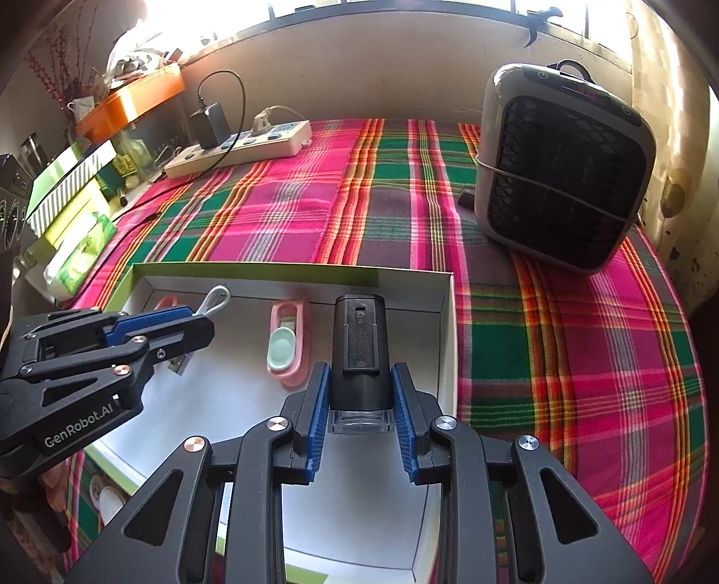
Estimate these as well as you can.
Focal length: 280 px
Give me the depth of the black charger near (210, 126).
30 cm.
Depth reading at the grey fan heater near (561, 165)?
11 cm.
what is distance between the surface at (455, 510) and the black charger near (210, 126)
46 cm.
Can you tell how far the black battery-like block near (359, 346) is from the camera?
11 cm.
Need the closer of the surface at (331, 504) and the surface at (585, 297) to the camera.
The surface at (331, 504).
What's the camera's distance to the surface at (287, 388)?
14 cm.
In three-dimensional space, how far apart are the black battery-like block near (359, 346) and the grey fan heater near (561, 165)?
15 cm.
